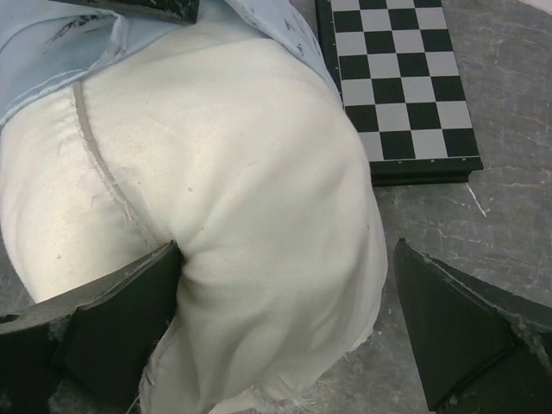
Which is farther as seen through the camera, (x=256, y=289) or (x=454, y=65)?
(x=454, y=65)

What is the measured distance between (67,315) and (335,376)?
336 millimetres

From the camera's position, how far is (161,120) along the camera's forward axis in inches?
6.01

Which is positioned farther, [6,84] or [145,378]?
[6,84]

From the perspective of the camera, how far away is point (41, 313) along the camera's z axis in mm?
81

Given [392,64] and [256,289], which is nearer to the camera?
[256,289]

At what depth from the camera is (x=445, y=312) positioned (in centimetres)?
9.8

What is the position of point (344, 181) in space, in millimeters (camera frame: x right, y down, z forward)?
(30, -11, 163)

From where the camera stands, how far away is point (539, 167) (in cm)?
43.0

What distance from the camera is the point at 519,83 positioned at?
47.0 cm

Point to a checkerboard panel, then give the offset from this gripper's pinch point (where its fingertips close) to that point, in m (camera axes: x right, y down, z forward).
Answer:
(402,78), offset (0.145, -0.170, 0.285)

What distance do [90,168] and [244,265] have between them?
6.9 centimetres

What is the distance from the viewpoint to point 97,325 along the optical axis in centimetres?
8.5

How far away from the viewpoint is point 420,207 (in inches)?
16.48

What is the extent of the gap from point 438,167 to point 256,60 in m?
0.292

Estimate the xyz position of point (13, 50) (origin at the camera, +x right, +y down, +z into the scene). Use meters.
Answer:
(-0.126, -0.075, 0.183)

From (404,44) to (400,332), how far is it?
338 mm

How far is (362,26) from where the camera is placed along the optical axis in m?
0.462

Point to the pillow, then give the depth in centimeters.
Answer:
[221,155], 14.5 centimeters
